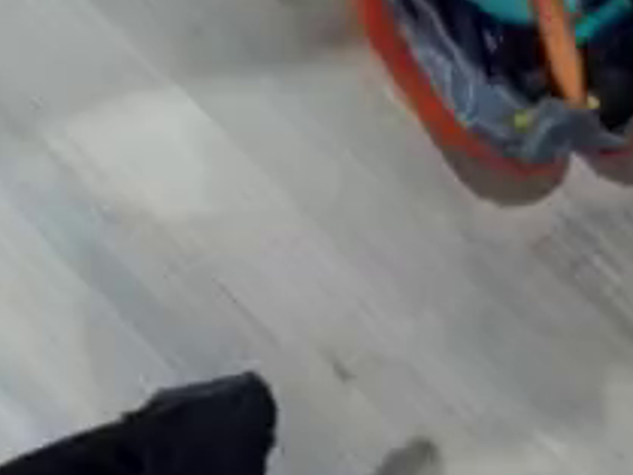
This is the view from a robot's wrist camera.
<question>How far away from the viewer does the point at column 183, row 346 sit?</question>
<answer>38.4 cm.</answer>
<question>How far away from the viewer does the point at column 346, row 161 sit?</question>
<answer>38.4 cm.</answer>
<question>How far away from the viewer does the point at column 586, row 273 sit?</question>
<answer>36.2 cm.</answer>
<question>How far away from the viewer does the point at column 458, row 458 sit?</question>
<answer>35.9 cm.</answer>
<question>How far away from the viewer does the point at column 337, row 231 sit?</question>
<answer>38.1 cm.</answer>
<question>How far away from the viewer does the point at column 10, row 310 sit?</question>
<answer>39.7 cm.</answer>
